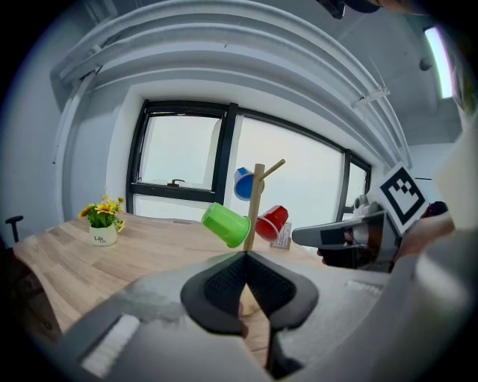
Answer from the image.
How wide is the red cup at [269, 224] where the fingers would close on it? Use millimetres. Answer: roughly 54 millimetres
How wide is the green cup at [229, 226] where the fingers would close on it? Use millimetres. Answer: roughly 53 millimetres
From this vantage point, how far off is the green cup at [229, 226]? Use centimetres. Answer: 20 centimetres or so.
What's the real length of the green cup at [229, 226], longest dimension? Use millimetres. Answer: close to 86 millimetres
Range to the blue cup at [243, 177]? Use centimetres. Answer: It's about 25 centimetres away.
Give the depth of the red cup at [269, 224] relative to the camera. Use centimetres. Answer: 23 centimetres, roughly.
